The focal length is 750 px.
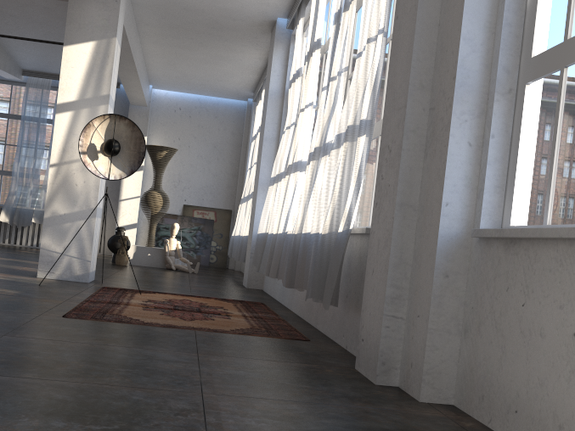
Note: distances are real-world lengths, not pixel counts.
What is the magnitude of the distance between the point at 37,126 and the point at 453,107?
1496cm

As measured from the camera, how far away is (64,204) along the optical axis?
866 cm

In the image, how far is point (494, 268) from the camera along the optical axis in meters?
3.39

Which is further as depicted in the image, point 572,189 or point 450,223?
point 450,223

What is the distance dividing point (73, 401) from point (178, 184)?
1502cm

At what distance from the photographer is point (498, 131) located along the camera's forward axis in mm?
3643

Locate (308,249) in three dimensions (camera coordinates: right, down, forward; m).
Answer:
(0.17, 0.27, 5.95)

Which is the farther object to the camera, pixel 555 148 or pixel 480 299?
pixel 480 299

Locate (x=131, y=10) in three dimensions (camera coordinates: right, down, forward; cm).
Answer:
(-232, -303, 1120)

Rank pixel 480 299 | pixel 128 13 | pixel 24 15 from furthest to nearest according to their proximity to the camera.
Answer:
pixel 24 15 → pixel 128 13 → pixel 480 299

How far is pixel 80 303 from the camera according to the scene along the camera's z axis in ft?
20.8

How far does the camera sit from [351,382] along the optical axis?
398 centimetres

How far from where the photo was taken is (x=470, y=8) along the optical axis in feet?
12.2

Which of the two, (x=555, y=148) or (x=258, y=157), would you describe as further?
(x=258, y=157)

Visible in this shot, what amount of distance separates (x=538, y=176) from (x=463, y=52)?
77cm

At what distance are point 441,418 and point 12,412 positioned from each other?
1804mm

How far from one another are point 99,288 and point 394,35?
4875mm

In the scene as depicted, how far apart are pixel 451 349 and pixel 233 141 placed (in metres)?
14.6

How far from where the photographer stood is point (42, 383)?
10.1ft

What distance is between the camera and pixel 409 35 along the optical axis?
164 inches

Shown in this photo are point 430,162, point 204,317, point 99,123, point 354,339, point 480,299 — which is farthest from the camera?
point 99,123

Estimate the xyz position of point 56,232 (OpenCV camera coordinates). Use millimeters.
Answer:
(-2672, 192, 8650)

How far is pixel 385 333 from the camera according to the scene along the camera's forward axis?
13.1 feet
